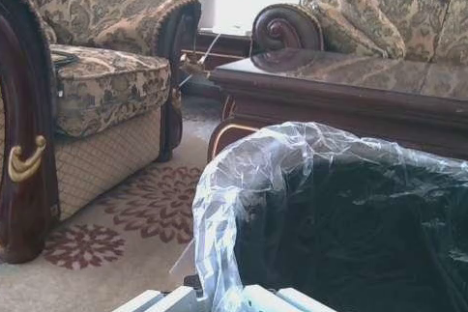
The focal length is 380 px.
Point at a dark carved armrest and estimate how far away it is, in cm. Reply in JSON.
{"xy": [282, 25], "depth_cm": 176.1}
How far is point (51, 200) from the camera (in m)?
0.99
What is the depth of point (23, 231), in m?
0.91
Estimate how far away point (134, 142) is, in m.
1.36
